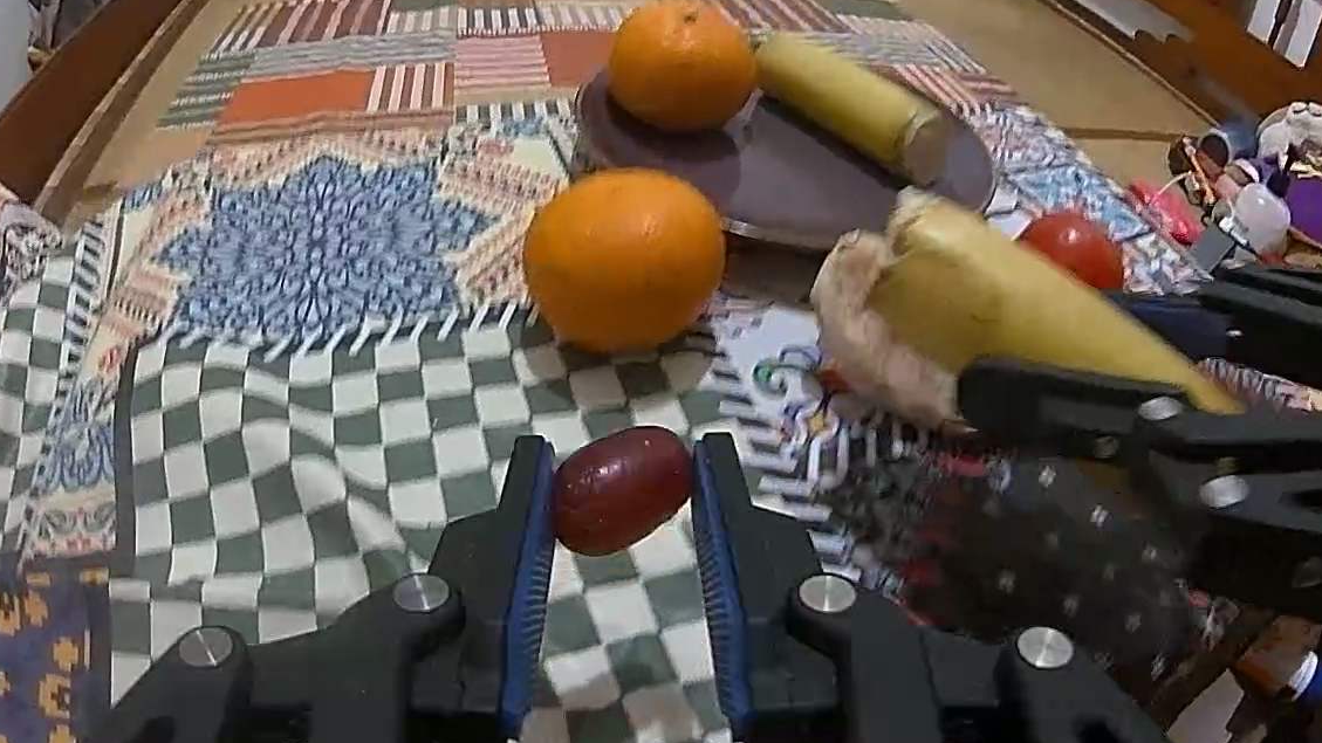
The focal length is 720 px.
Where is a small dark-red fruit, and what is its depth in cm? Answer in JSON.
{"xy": [620, 488], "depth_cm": 11.2}
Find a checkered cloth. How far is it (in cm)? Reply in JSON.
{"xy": [347, 444], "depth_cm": 19.6}
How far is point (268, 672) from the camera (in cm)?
6.6
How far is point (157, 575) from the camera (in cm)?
15.1
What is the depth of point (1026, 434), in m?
0.131
